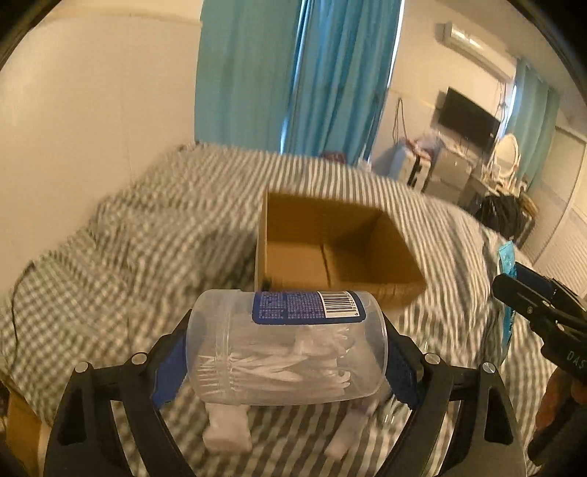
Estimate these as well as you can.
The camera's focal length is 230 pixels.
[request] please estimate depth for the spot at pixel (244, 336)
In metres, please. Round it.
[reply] 0.09 m
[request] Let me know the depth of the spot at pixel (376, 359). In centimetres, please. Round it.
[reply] 8 cm
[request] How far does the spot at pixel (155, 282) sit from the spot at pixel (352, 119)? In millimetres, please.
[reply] 2352 mm
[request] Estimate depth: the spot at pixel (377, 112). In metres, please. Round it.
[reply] 1.79 m
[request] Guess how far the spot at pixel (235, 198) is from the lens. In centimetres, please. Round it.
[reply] 49 cm
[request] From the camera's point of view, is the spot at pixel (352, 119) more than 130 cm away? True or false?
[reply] true
